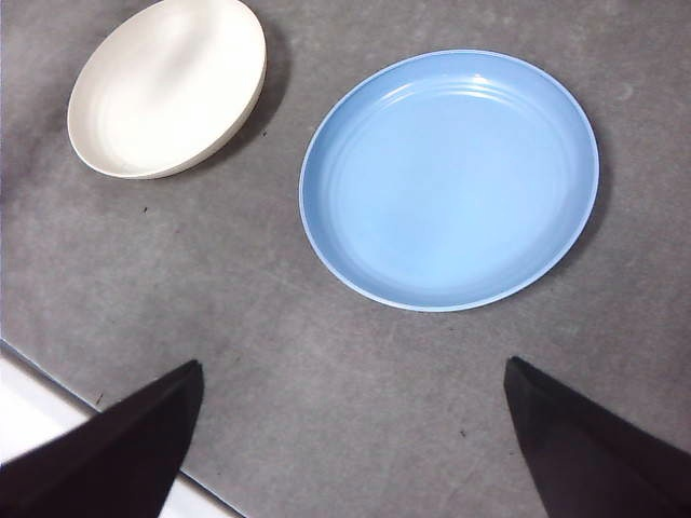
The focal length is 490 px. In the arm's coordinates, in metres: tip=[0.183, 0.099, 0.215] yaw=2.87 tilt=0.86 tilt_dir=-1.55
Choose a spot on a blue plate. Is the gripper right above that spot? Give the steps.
Blue plate: pixel (448, 178)
Going straight down, the gripper lands at: (456, 440)
Gap right in the image ≈ 0.010 m
Gap up in the image ≈ 0.176 m
Image right, in the arm's axes = (cos(yaw), sin(yaw)) = (cos(2.87), sin(2.87)) = (-0.963, 0.268)
Image up, in the arm's axes = (-sin(yaw), cos(yaw)) = (-0.268, -0.963)
Move = gap right × image right + gap up × image up = 0.010 × (-0.963, 0.268) + 0.176 × (-0.268, -0.963) = (-0.057, -0.167) m
Target = tip + move = (0.183, 0.099) + (-0.057, -0.167) = (0.126, -0.068) m
Distance to move = √((-0.057)² + (-0.167)²) = 0.176 m
Lined up (within 0.02 m)? 0.176 ≥ 0.02, so no
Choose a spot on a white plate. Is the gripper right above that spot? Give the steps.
White plate: pixel (167, 86)
Going straight down, the gripper lands at: (456, 440)
Gap right in the image ≈ -0.241 m
Gap up in the image ≈ 0.318 m
Image right, in the arm's axes = (cos(yaw), sin(yaw)) = (cos(2.87), sin(2.87)) = (-0.963, 0.268)
Image up, in the arm's axes = (-sin(yaw), cos(yaw)) = (-0.268, -0.963)
Move = gap right × image right + gap up × image up = -0.241 × (-0.963, 0.268) + 0.318 × (-0.268, -0.963) = (0.147, -0.371) m
Target = tip + move = (0.183, 0.099) + (0.147, -0.371) = (0.330, -0.272) m
Distance to move = √(0.147² + (-0.371)²) = 0.399 m
Lined up (within 0.02 m)? 0.399 ≥ 0.02, so no
